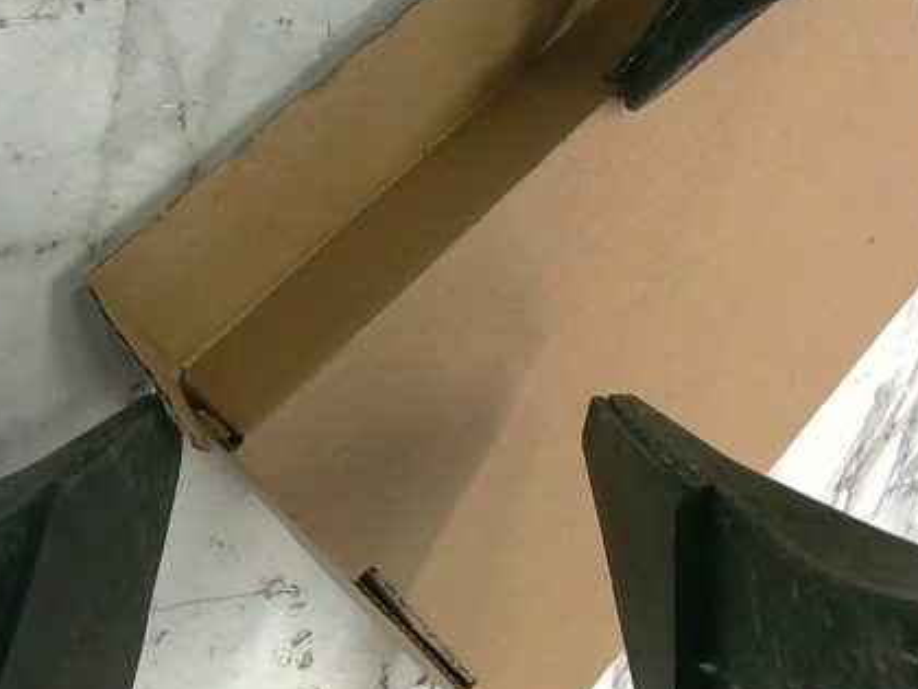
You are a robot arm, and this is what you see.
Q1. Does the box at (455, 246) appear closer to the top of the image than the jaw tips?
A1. Yes.

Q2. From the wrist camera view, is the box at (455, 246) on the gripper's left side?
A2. No.

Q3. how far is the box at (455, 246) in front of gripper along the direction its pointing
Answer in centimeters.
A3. 2.1 cm from the fingertips.

